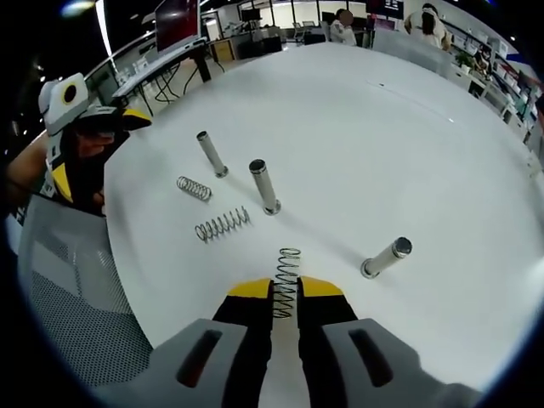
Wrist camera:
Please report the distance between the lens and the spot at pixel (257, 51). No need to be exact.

Roughly 3.42 m from the viewpoint.

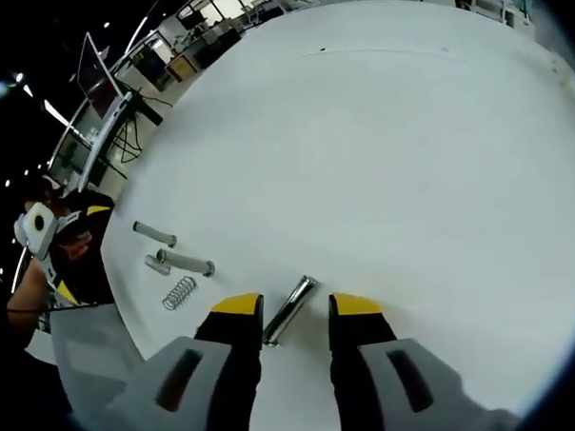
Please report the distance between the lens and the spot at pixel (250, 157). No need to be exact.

Roughly 0.22 m from the viewpoint.

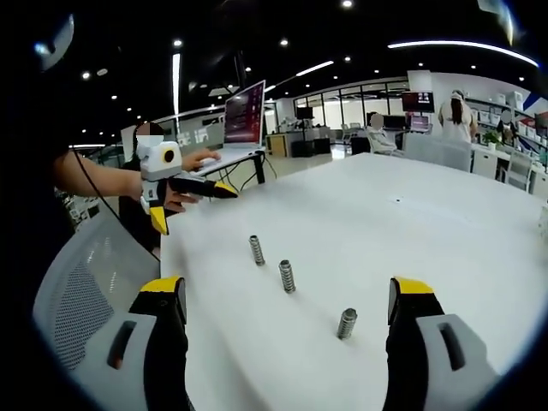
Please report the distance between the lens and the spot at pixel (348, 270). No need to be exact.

Roughly 0.26 m from the viewpoint.

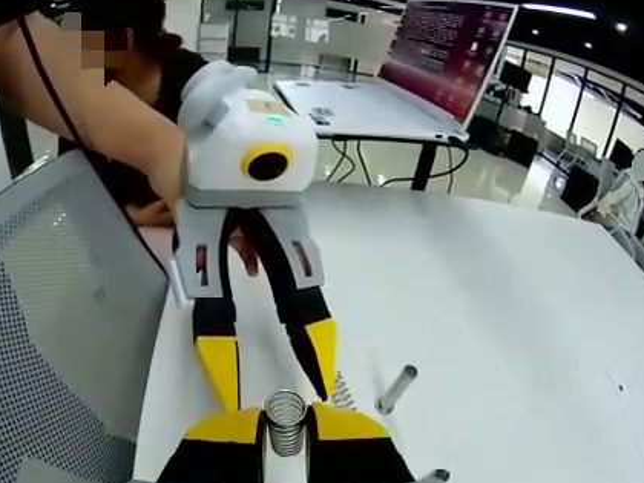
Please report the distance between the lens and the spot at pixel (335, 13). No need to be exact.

Roughly 4.51 m from the viewpoint.

